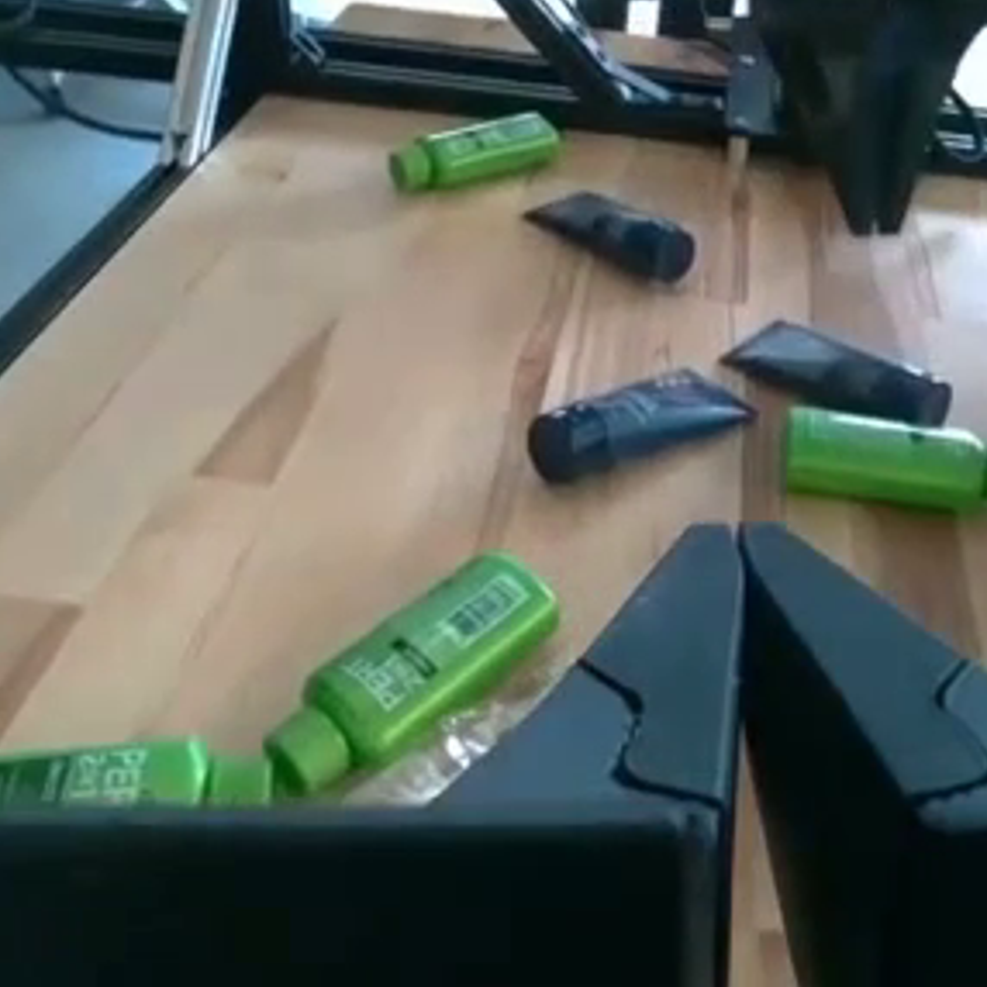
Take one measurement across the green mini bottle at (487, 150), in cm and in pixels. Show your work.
True span ≈ 10.1 cm
Edges: (391, 172), (556, 135)
Span in pixels = √((556 - 391)² + (172 - 135)²) = 169 px
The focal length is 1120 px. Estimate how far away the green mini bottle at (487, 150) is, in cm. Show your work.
Depth = focal length × true span / span in pixels = 1120 × 10.1 / 169 = 66.9 cm
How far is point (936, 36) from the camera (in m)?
0.33
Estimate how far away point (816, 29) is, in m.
0.33
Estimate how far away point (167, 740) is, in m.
0.31
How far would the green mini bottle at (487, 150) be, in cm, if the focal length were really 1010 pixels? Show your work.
Depth = focal length × true span / span in pixels = 1010 × 10.1 / 169 = 60.4 cm
